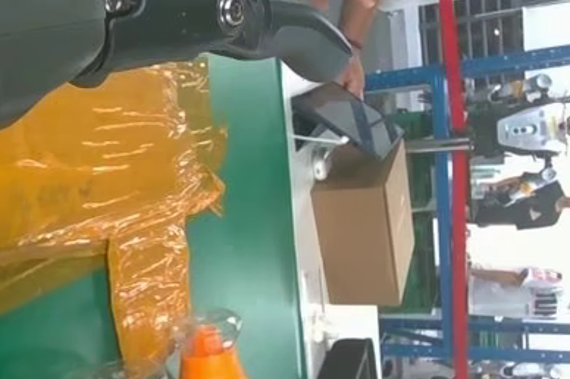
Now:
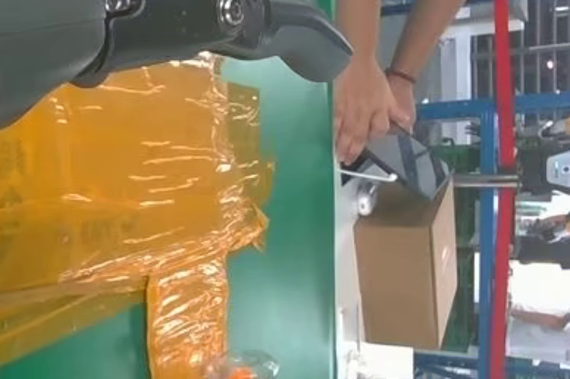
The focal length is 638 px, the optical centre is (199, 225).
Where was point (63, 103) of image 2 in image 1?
hidden
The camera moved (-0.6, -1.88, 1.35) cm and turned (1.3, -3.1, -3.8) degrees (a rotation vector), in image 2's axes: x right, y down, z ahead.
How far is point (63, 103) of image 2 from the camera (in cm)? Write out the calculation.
Match in image 1: hidden, so can't triangulate
Estimated depth ≈ 37.2 cm
